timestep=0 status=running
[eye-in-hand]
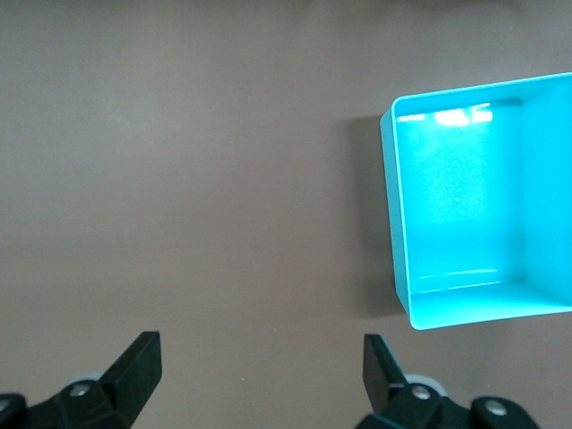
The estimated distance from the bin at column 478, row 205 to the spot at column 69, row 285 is 27 inches.
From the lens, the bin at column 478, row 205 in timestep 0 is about 22 inches away.
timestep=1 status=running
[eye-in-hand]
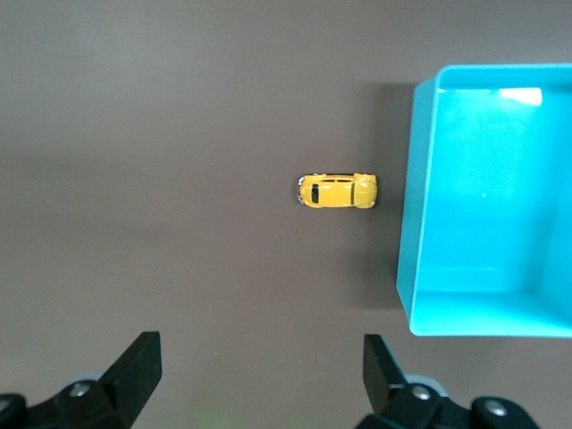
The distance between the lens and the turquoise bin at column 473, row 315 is 18 inches.
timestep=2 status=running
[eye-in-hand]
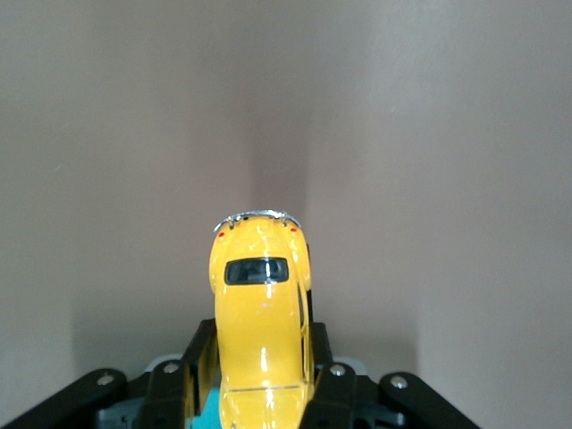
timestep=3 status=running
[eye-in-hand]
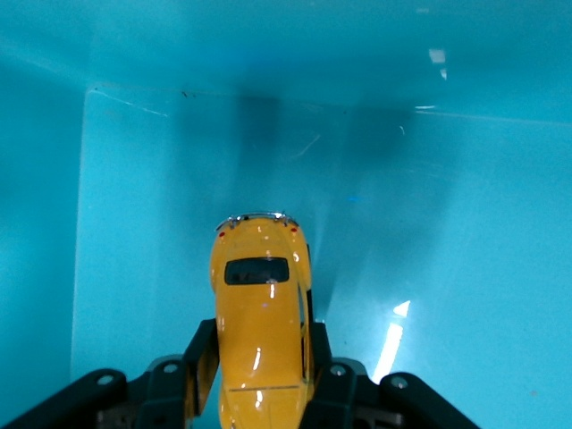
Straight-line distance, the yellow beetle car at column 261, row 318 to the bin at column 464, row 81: 5 inches.
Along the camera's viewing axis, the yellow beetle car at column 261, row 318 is 6 inches out.
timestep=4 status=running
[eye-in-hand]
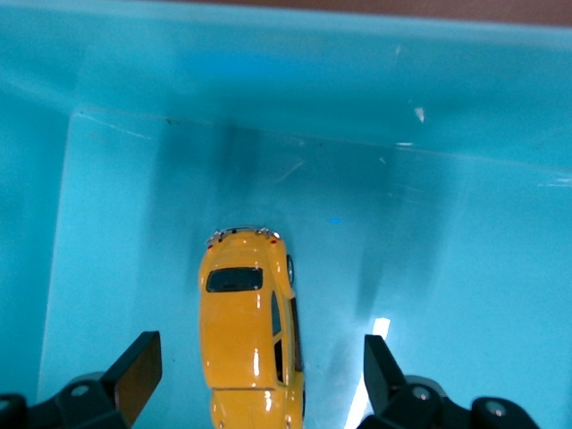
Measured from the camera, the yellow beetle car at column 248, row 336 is 6 inches away.
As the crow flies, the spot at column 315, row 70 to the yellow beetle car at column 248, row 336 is 4 inches.
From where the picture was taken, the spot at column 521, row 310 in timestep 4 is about 7 inches away.
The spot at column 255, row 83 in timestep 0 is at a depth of 21 inches.
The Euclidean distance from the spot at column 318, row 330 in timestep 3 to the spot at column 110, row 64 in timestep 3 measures 6 inches.
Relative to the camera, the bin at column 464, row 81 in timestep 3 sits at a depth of 5 inches.
